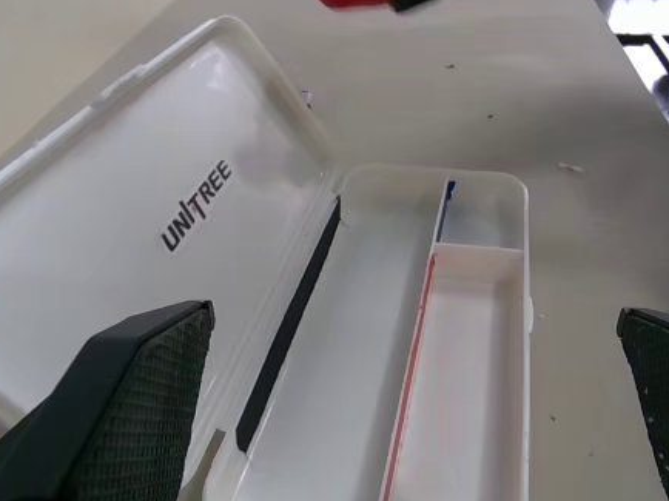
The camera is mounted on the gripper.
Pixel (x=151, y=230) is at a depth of 8 inches.
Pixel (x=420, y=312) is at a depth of 8 inches.
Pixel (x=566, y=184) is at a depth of 11 inches.
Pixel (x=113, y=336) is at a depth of 3 inches.
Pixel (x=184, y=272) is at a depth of 8 inches.
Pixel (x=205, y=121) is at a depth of 9 inches.
